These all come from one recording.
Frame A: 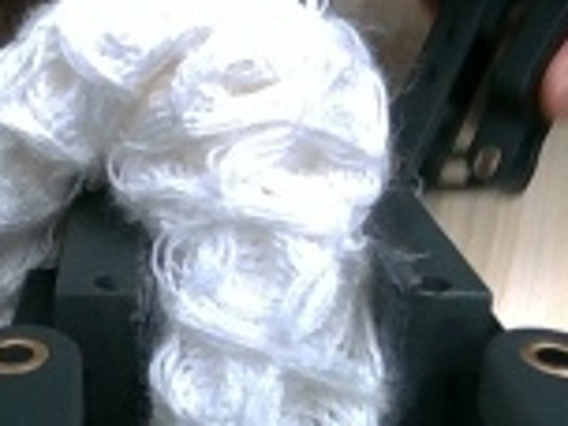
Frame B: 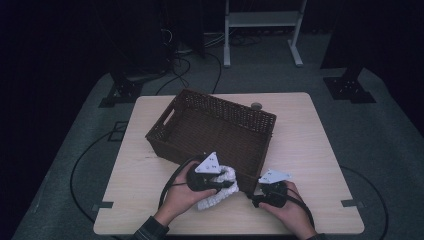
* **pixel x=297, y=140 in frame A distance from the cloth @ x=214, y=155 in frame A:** 0.8 cm
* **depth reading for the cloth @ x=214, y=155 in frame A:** 7.8 cm
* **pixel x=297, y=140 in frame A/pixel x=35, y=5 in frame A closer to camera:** pixel x=297, y=140 in frame A
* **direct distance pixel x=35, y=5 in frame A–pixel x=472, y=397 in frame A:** 19.9 cm
